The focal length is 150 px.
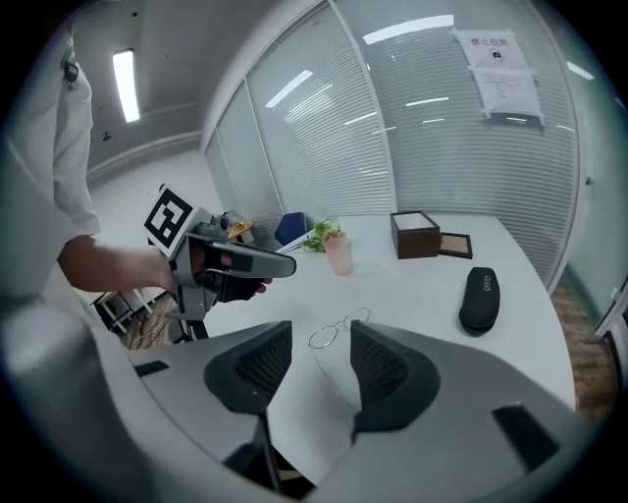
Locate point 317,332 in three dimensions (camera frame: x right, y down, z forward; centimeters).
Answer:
(-0.2, 16.9, 28.2)

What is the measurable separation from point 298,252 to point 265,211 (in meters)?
1.351

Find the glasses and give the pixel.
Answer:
[334, 329]

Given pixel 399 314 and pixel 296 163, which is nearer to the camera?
pixel 399 314

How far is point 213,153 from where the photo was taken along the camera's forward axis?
207.6 centimetres

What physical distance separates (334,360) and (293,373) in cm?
7.4

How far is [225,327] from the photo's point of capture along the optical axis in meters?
0.342

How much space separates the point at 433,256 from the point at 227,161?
266.7cm

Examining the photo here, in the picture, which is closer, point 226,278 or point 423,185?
point 226,278

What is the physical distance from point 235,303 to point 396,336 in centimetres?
49.8

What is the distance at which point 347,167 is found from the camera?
2.891 ft

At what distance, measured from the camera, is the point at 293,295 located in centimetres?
41.3

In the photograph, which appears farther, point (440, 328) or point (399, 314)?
point (399, 314)

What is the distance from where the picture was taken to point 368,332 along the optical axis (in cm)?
7.9

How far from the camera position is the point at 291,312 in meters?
0.352

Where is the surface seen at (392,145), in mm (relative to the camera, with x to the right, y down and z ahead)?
(399, -565, 663)

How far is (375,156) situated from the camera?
0.743 meters

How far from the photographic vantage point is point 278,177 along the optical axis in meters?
1.332
